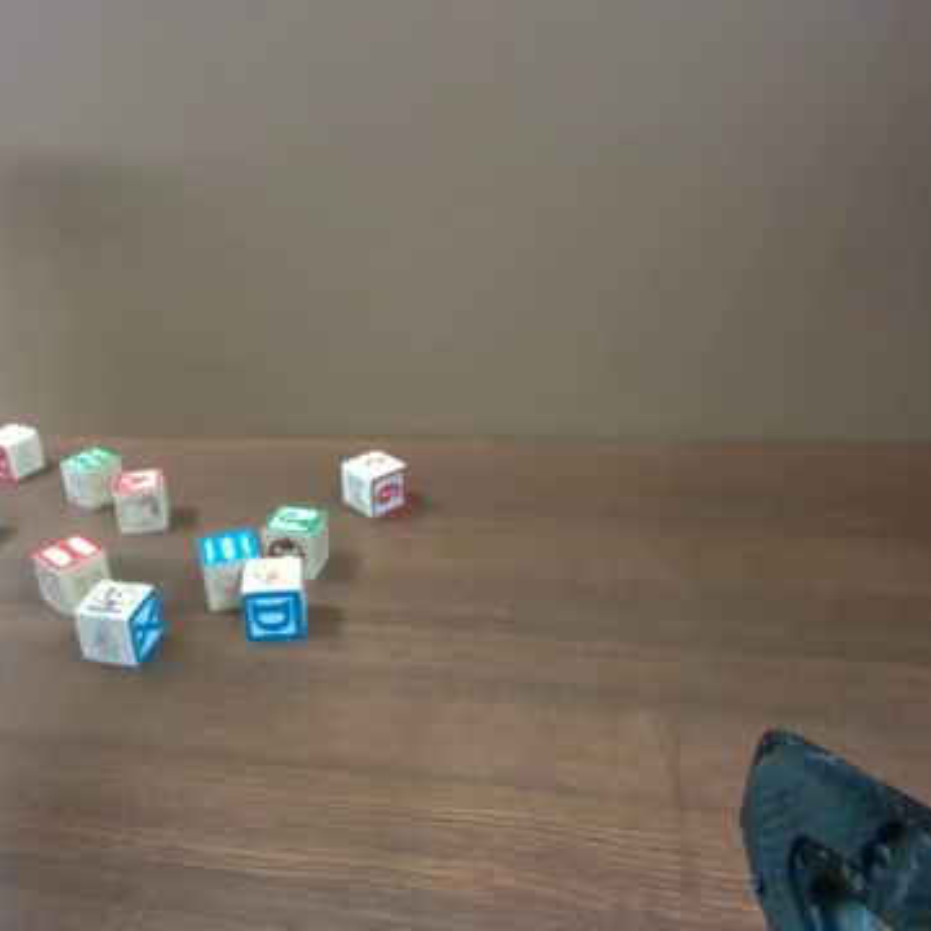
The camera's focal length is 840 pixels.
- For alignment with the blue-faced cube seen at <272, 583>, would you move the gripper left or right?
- Left
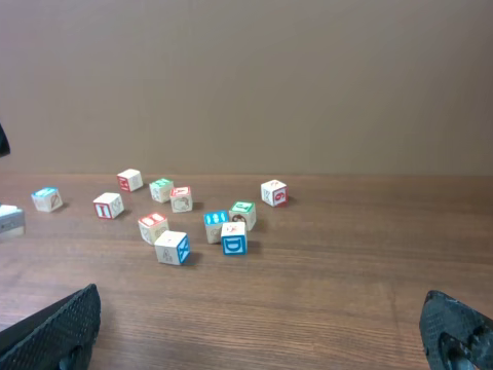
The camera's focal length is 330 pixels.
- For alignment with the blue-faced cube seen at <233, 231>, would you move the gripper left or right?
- Left
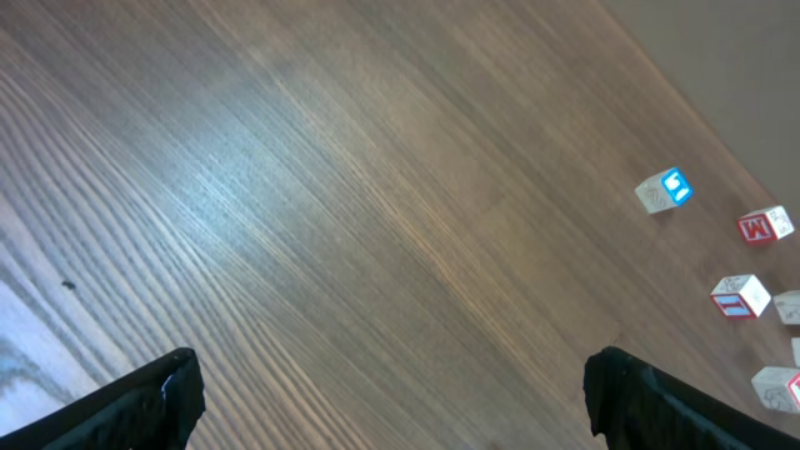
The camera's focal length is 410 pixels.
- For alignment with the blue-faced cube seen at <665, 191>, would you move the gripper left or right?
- Right
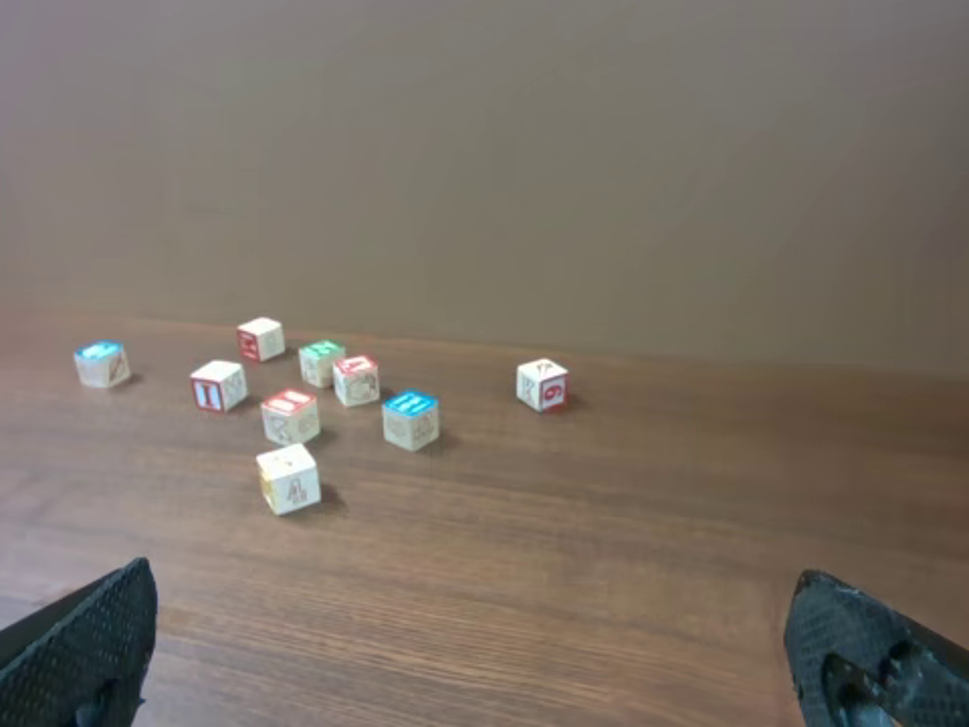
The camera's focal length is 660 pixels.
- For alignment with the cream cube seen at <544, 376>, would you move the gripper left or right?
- Right
